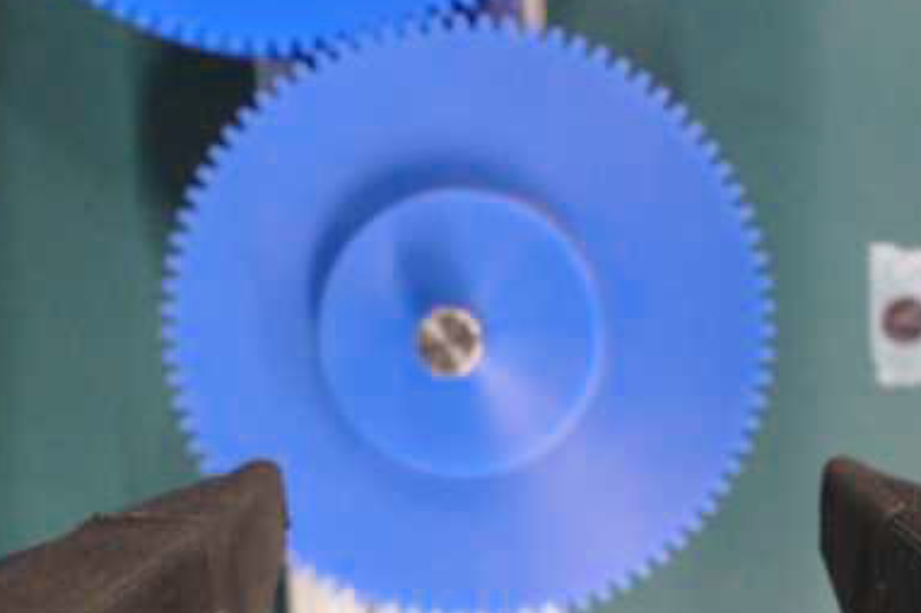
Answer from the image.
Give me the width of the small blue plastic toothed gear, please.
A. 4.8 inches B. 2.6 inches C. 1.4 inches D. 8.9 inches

A. 4.8 inches

